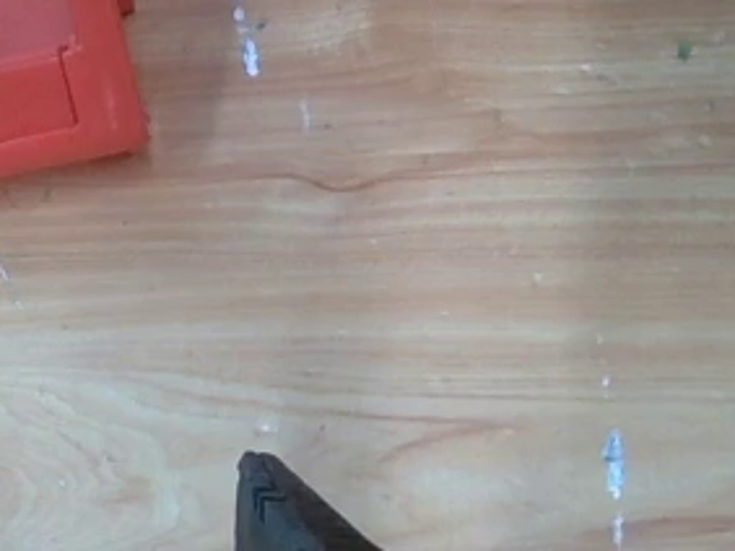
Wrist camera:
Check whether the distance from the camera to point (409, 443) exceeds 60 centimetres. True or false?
false
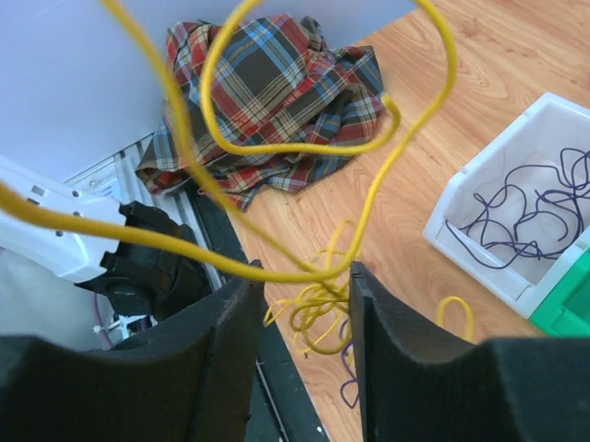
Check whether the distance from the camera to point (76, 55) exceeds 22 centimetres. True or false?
true
